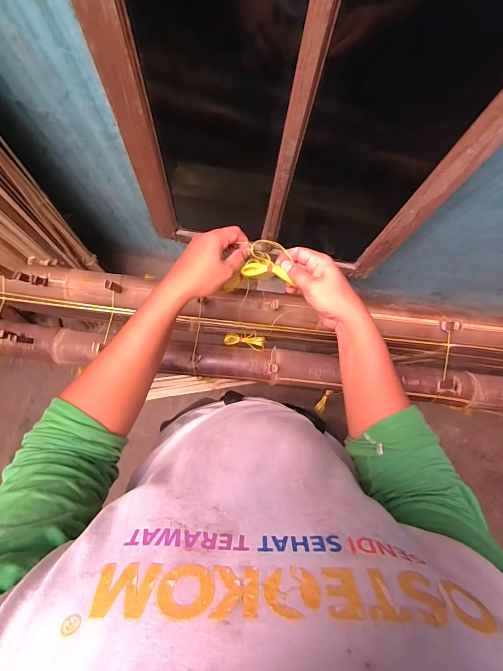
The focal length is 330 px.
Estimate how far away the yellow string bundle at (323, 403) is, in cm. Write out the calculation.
Edges: (328, 389), (317, 413)
Real span ≈ 6.0 cm
Span in pixels = √((328 - 317)² + (413 - 389)²) = 26 px
Distance = focal length · real span / span in pixels = 330 · 6.0 / 26 = 76.2 cm
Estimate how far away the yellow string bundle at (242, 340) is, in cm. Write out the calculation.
Edges: (224, 337), (265, 343)
Real span ≈ 8.4 cm
Span in pixels = √((265 - 224)² + (343 - 337)²) = 41 px
Distance = focal length · real span / span in pixels = 330 · 8.4 / 41 = 67.6 cm
